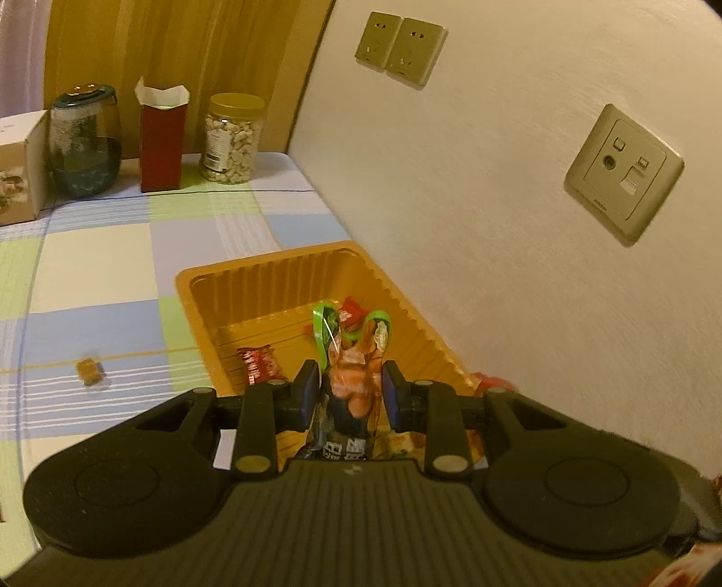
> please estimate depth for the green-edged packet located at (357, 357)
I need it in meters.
0.155 m
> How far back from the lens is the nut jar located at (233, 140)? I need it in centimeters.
47.6 cm
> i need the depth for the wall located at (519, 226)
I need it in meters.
0.295 m
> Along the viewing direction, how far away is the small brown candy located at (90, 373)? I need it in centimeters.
23.3 cm
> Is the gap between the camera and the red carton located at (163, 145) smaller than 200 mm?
nope
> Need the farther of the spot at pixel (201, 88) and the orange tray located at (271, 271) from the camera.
the spot at pixel (201, 88)
